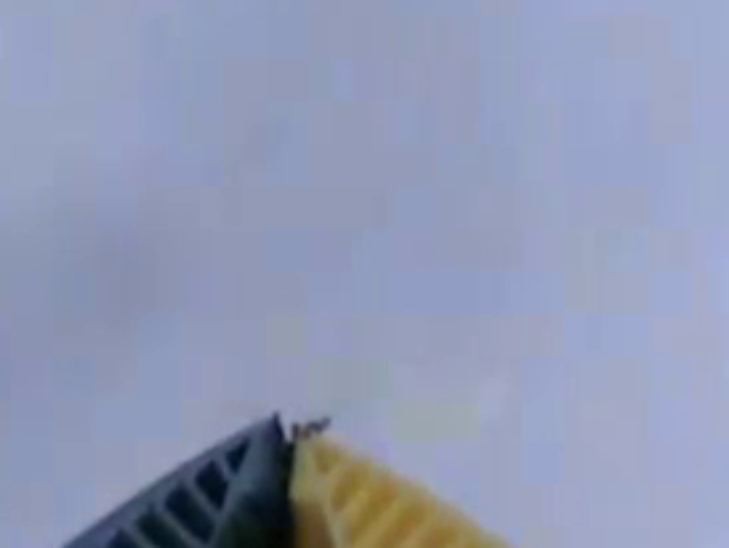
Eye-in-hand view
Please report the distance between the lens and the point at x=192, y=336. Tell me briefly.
I'd estimate 0.177 meters.

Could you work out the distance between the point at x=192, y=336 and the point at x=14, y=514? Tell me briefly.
0.035 meters or so.

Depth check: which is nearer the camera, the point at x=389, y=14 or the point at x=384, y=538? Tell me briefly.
The point at x=384, y=538.

